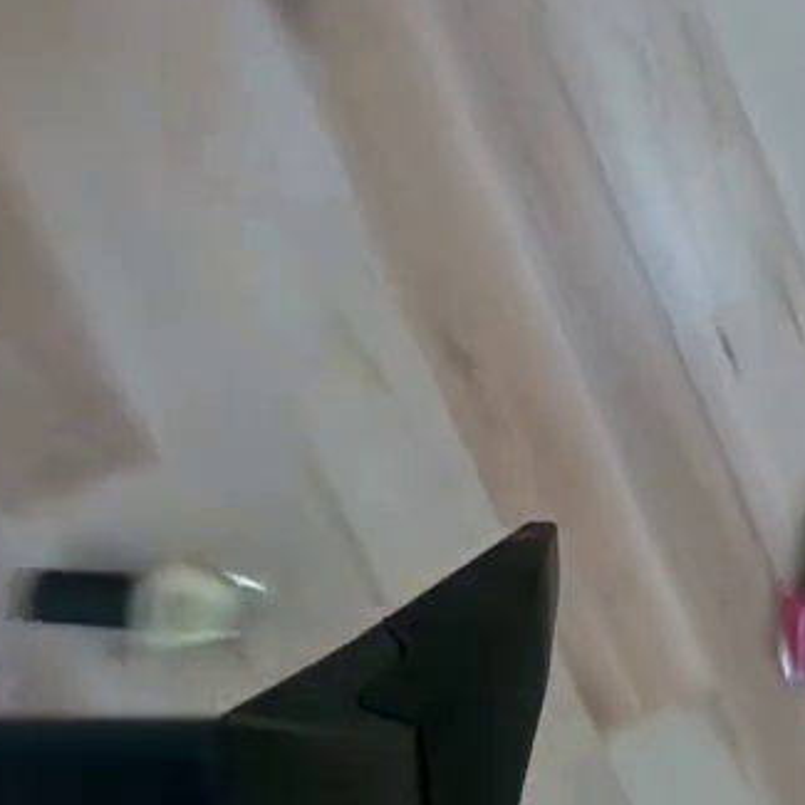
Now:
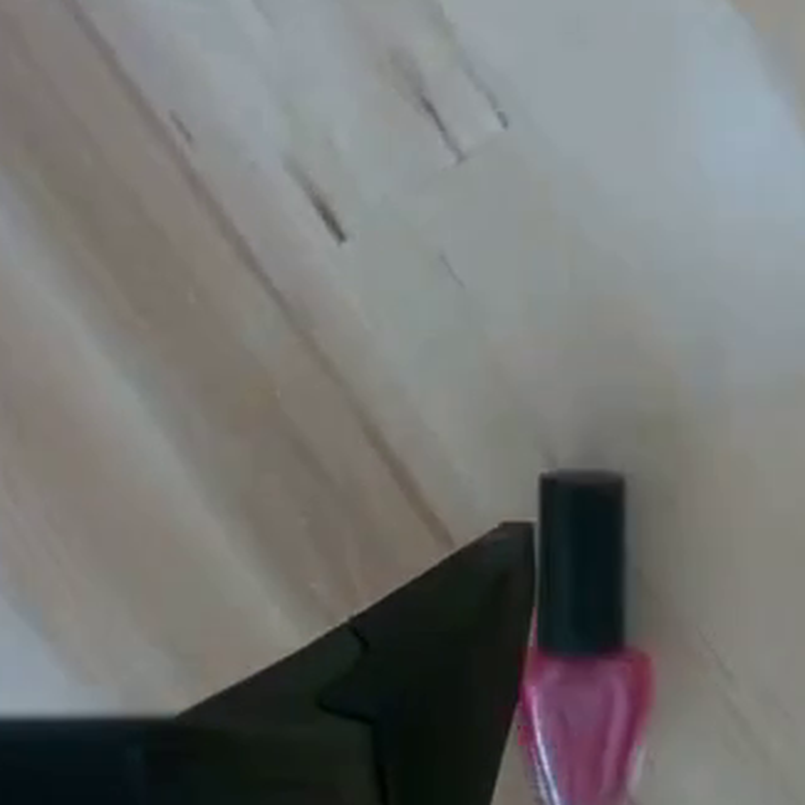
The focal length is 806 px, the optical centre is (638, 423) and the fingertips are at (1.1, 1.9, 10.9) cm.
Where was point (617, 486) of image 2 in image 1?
out of view
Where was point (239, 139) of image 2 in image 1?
[689, 302]
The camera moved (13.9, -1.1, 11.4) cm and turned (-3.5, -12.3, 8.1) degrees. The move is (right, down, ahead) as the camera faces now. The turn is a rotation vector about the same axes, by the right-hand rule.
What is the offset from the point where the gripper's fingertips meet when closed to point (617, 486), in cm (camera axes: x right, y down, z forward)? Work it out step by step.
In image 1: out of view, so can't triangulate
Estimated depth ≈ 13.6 cm
Right of the camera = (x - centre x) · depth / focal length = (617 - 638) · 13.6 / 806 = -0.4 cm
Down from the camera = (y - centre y) · depth / focal length = (486 - 423) · 13.6 / 806 = 1.1 cm
From the fingertips = (right, down, depth) - fingertips = (-0.4, 1.1, 13.6) - (1.1, 1.9, 10.9) = (-1.5, -0.8, 2.7) cm
If I closed now, would that point be between the fingertips? no
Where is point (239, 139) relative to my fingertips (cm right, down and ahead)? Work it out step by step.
In image 1: (689, 302)
Lens distortion: small
Without the rotation = (689, 302) rotated by (3.5, 12.3, -8.1) degrees = (847, 227)
Parallax in x = 847 - 239 = 608 px
Pixels from centre = 847 - 638 = 209 px
Depth = (focal length · move right - pixels from centre · move ahead) / parallax = (806 · 13.9 - 209 · 11.4) / 608 = (11203.4 - 2382.6) / 608 = 8820.8 / 608 = 14.5 cm
Right of the camera ≈ -7.3 cm
Down from the camera ≈ -5.2 cm
From the fingertips = (right, down, depth) - fingertips = (-7.3, -5.2, 14.5) - (1.1, 1.9, 10.9) = (-8.4, -7.1, 3.6) cm
If I closed now, would that point be between the fingertips? no
